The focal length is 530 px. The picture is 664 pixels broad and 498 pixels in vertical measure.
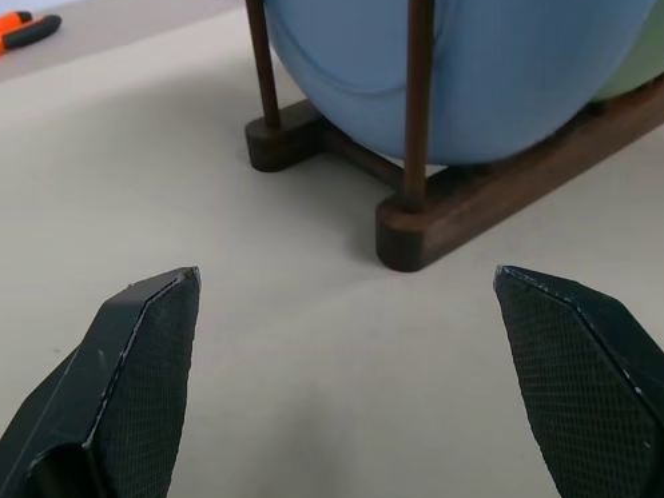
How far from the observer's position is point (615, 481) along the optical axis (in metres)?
0.069

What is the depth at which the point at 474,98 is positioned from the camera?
0.528 feet

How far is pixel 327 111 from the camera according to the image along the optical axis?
220mm

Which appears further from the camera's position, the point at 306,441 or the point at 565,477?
the point at 306,441

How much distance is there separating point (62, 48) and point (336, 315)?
1.272 feet

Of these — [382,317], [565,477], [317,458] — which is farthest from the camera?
[382,317]

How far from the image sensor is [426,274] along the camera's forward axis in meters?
0.189

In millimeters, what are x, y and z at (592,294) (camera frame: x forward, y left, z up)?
(81, -39, -7)

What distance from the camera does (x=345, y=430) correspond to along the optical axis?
137 millimetres

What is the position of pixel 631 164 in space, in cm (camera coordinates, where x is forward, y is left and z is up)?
(23.7, -13.0, 3.7)

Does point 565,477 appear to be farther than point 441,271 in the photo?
No

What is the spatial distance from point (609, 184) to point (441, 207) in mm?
84

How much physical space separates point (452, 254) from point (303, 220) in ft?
0.198

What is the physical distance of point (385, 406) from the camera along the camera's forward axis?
0.469ft

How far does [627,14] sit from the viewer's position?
0.139 metres

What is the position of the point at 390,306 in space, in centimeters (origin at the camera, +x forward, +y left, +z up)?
(17.6, -1.9, -1.9)

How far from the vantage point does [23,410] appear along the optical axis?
0.060 meters

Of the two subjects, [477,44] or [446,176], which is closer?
[477,44]

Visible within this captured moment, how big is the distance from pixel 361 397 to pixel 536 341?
0.067 m

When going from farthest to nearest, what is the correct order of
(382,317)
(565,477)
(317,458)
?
(382,317)
(317,458)
(565,477)

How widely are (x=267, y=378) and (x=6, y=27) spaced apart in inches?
18.43

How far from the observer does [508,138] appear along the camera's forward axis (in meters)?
0.176

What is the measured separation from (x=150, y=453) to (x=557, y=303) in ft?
0.205
